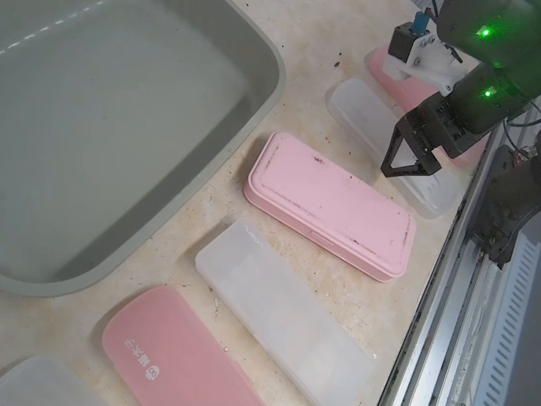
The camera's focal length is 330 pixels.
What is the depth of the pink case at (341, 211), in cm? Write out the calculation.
Actual size: about 19.6 cm
Edges: (257, 160), (409, 253)
Size in pixels = sqrt((409 - 257)^2 + (253 - 160)^2) = 178 px
Distance from the camera = focal length * actual size / size in pixels = 330 * 19.6 / 178 = 36.3 cm
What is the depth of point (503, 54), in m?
0.262
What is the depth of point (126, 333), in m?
0.274
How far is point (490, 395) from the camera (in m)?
0.375
